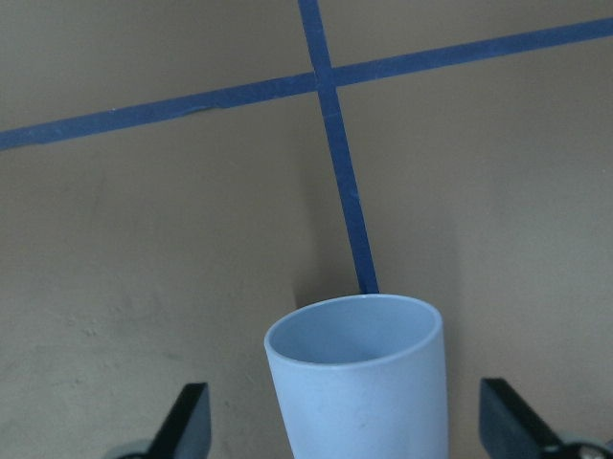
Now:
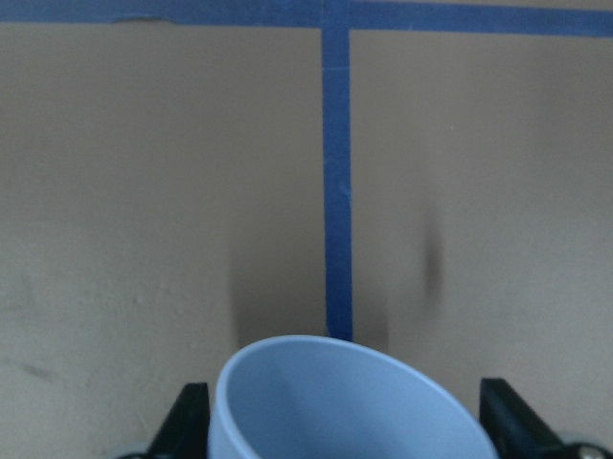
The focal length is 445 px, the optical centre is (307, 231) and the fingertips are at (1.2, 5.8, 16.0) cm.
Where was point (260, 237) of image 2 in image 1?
[302, 237]
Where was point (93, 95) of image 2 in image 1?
[178, 166]
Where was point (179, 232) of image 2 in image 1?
[249, 244]
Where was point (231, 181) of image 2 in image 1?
[276, 203]
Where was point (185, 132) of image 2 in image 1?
[241, 177]
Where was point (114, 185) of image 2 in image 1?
[201, 222]
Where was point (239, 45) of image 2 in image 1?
[266, 113]
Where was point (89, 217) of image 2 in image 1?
[188, 246]
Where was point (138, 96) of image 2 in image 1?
[207, 160]
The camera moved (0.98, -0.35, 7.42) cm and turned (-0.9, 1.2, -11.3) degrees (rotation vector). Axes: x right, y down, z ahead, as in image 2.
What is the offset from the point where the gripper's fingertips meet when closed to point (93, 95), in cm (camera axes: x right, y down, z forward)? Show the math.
Match in image 1: (178, 166)
Lens distortion: small
Without the rotation = (178, 166) rotated by (0.9, -1.2, 11.3) degrees = (184, 133)
Shift in x = 184 − 93 = 91 px
Pixels from centre = 184 − 307 = -123 px
Depth = (focal length × move right − pixels from centre × move ahead) ÷ shift = (445 × 0.98 − (-123) × 7.42) ÷ 91 = (436.1 − (-912.66)) ÷ 91 = 1348.76 ÷ 91 = 14.8 cm
Right of the camera = (x − centre x) × depth ÷ focal length = (93 − 307) × 14.8 ÷ 445 = -7.1 cm
Down from the camera = (y − centre y) × depth ÷ focal length = (95 − 231) × 14.8 ÷ 445 = -4.5 cm
Offset = (right, down, depth) − fingertips = (-7.1, -4.5, 14.8) − (1.2, 5.8, 16.0) = (-8.3, -10.3, -1.2) cm
Between the fingers? no
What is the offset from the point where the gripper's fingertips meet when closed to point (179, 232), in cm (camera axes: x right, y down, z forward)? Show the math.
Match in image 1: (249, 244)
Lens distortion: small
Without the rotation = (249, 244) rotated by (0.9, -1.2, 11.3) degrees = (239, 225)
Shift in x = 239 − 179 = 60 px
Pixels from centre = 239 − 307 = -68 px
Depth = (focal length × move right − pixels from centre × move ahead) ÷ shift = (445 × 0.98 − (-68) × 7.42) ÷ 60 = (436.1 − (-504.56)) ÷ 60 = 940.66 ÷ 60 = 15.7 cm
Right of the camera = (x − centre x) × depth ÷ focal length = (179 − 307) × 15.7 ÷ 445 = -4.5 cm
Down from the camera = (y − centre y) × depth ÷ focal length = (232 − 231) × 15.7 ÷ 445 = 0.0 cm
Offset = (right, down, depth) − fingertips = (-4.5, 0.0, 15.7) − (1.2, 5.8, 16.0) = (-5.7, -5.8, -0.3) cm
Between the fingers? no
